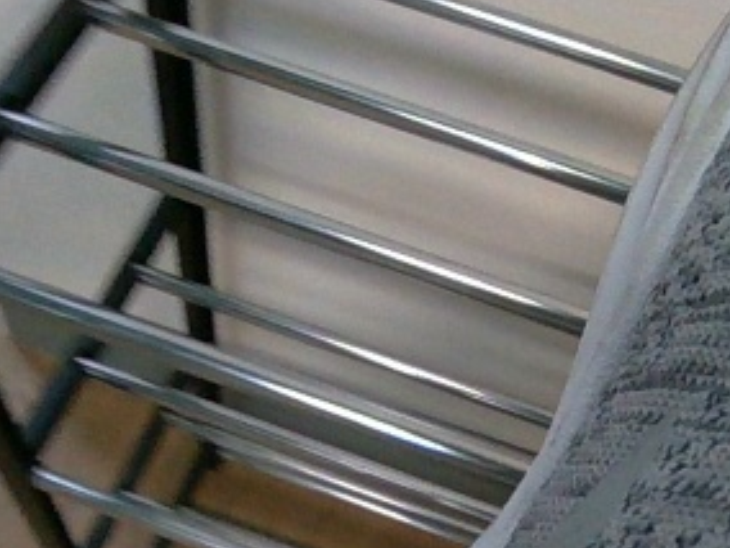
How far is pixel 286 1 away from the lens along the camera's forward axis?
43.8cm

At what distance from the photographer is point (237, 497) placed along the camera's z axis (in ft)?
2.57

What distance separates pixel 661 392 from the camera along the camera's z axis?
9.9cm

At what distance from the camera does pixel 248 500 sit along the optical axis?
2.563 ft

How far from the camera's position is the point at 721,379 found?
3.67 inches

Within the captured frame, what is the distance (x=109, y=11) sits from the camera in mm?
358

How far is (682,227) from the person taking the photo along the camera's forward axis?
0.12 meters

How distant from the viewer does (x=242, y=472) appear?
2.599ft
